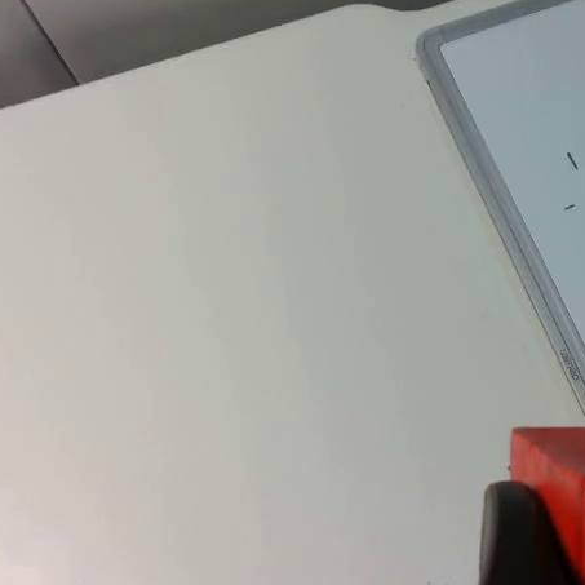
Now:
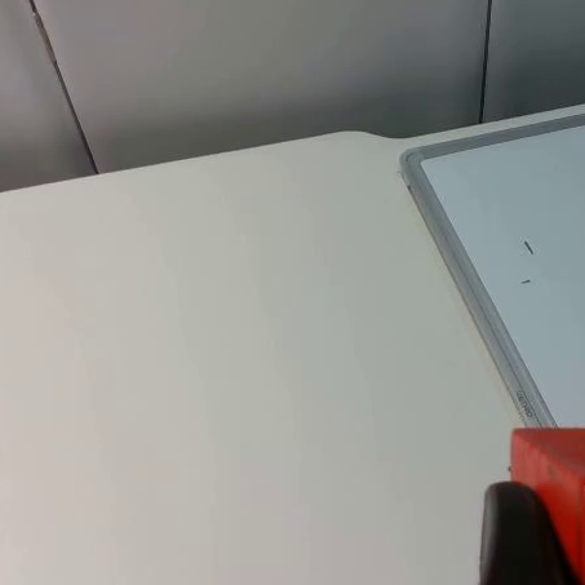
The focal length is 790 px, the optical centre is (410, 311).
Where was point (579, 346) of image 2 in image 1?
out of view
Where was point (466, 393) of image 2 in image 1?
[504, 352]
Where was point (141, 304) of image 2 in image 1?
[138, 255]
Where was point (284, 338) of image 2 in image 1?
[299, 292]
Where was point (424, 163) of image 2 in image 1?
[444, 48]
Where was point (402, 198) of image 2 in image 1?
[420, 98]
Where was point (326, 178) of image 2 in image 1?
[330, 76]
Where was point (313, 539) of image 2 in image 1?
[347, 533]
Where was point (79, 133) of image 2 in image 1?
[41, 33]
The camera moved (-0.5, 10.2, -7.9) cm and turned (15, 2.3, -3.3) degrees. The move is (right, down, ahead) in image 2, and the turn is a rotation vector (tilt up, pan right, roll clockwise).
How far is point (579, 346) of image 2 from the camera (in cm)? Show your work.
Same point in image 1: out of view, so can't triangulate
Depth by eye: about 58.5 cm
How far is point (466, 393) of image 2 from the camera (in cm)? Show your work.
Same point in image 1: (504, 352)
Lens distortion: small
With the camera's turn undone = (504, 352) rotated by (-15, -2.3, 3.3) degrees = (467, 571)
Disparity in y = 571 - 393 = 178 px
Pixels from centre = 571 - 311 = 260 px
Depth = (focal length * move down - pixels from centre * move ahead) / disparity = (790 * 10.2 - 260 * (-7.9)) / 178 = (8058 - (-2054)) / 178 = 10112 / 178 = 56.8 cm
